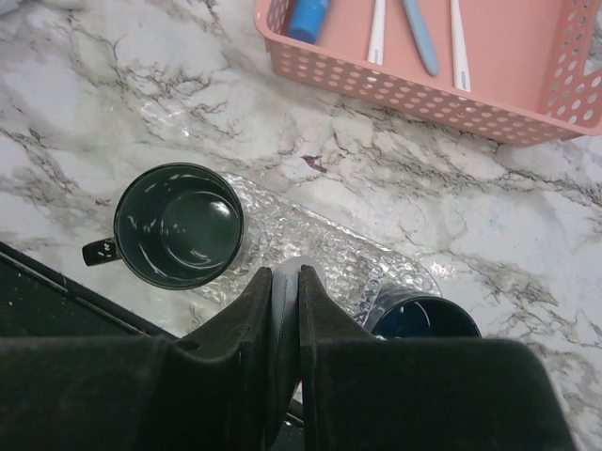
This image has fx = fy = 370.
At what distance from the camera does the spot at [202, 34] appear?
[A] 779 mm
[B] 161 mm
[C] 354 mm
[C]

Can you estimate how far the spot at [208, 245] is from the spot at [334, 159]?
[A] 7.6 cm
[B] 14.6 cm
[B]

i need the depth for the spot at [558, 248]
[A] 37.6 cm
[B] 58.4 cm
[A]

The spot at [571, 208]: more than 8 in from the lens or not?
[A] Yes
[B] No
[A]

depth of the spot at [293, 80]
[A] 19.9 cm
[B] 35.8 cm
[B]

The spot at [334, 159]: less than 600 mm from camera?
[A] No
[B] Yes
[B]

